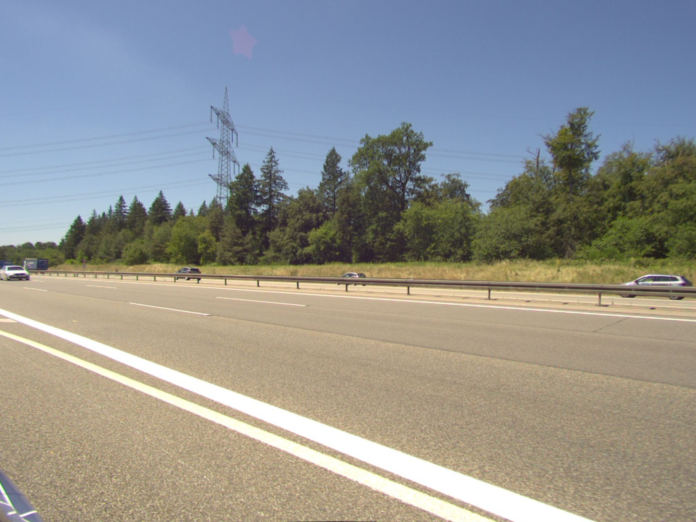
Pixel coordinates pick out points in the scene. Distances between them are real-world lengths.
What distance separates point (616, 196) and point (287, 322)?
78.2 meters

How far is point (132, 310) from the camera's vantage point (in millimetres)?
14100

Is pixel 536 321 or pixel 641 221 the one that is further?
pixel 641 221

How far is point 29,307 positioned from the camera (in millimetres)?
15260

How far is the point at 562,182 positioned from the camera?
75.7 meters

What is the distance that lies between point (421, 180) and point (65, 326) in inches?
2932

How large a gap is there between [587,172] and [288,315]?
7849cm

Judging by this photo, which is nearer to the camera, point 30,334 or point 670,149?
point 30,334

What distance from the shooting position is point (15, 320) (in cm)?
1145

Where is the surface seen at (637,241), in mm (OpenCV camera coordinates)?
(35853, -2378, 54589)

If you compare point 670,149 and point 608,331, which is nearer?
point 608,331

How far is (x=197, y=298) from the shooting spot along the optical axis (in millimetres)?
18913

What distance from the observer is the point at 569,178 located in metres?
75.2

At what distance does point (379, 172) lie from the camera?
7570 cm

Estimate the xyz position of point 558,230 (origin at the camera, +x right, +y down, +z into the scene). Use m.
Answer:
(28.88, -4.06, 60.33)

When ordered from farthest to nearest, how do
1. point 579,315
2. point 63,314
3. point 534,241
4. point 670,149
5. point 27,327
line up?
1. point 670,149
2. point 534,241
3. point 63,314
4. point 579,315
5. point 27,327

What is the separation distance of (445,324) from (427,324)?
17.0 inches

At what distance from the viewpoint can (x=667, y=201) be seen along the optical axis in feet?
180

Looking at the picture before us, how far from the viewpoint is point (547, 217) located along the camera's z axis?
196 feet

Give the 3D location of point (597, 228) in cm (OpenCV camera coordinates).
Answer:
(4062, -521, 7180)

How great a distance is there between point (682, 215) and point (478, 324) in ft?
178

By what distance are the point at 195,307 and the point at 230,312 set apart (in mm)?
2206

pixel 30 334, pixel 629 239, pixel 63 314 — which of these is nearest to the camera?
pixel 30 334
